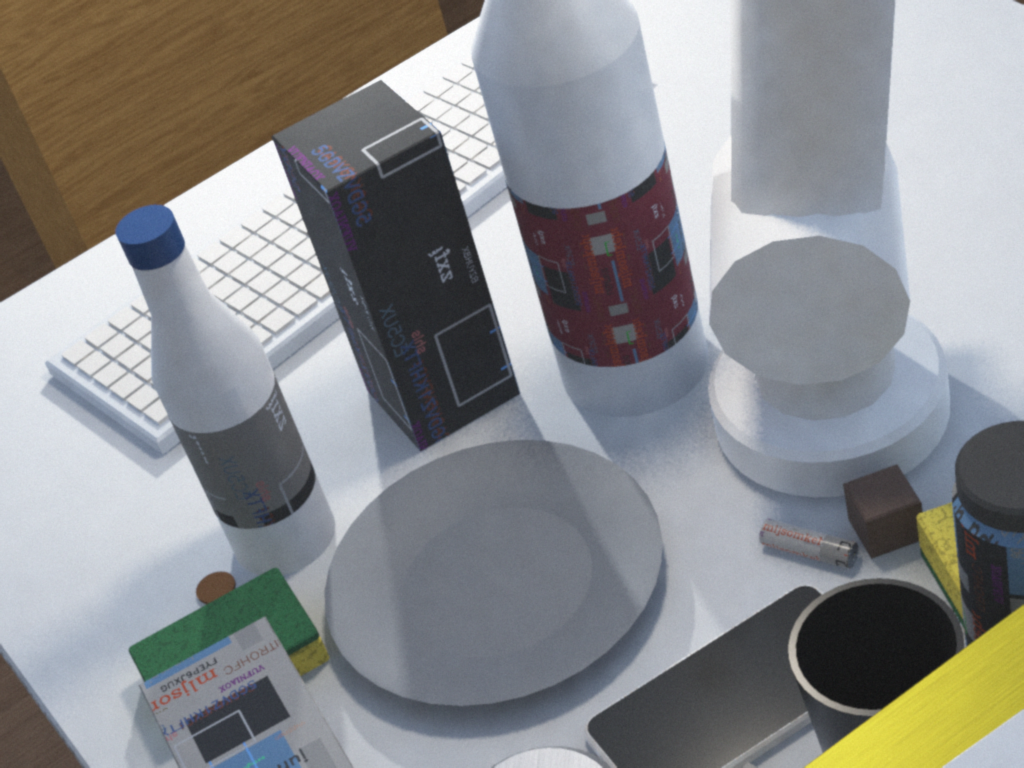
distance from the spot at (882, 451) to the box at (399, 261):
27.6 cm
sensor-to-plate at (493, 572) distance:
103.0 cm
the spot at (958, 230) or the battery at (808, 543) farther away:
The spot at (958, 230)
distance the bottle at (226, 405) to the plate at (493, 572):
17.0 cm
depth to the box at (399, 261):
103.4 cm
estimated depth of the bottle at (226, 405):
98.3 cm
